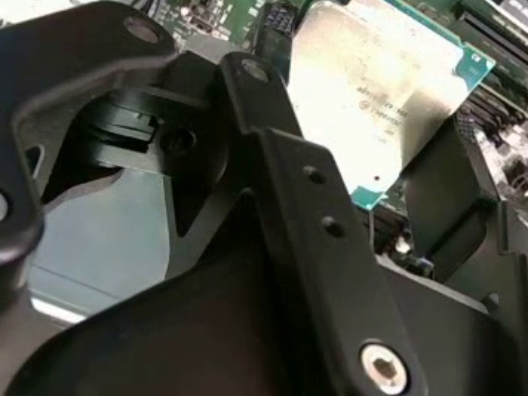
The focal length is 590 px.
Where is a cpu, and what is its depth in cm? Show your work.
Pixel: (371, 64)
Endpoints: (292, 45), (431, 136)
Span in the image = sqrt((431 - 292)^2 + (136 - 45)^2) = 166 px
Physical span: about 4.7 cm
Distance from the camera = focal length * physical span / span in the image = 590 * 4.7 / 166 = 16.7 cm
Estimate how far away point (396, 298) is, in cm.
9.2
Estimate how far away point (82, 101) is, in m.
0.090
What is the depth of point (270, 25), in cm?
14.9
